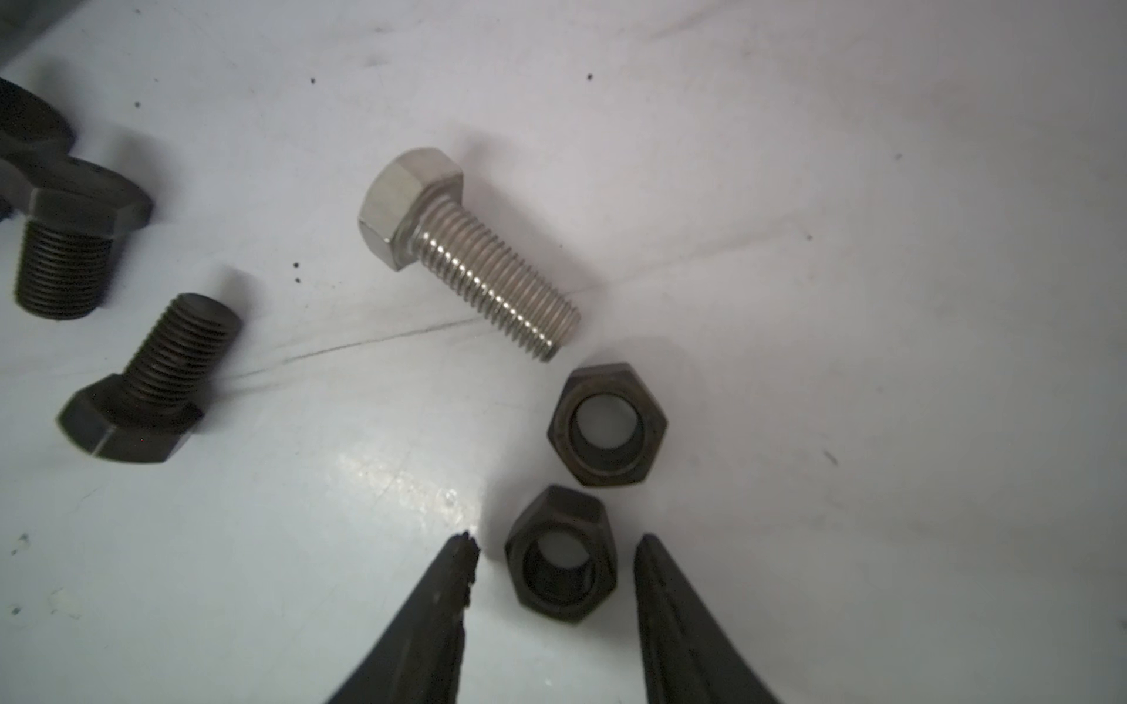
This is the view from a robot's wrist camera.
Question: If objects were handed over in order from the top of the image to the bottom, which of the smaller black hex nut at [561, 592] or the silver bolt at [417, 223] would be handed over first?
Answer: the silver bolt

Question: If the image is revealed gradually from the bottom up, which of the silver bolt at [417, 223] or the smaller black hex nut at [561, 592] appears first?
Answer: the smaller black hex nut

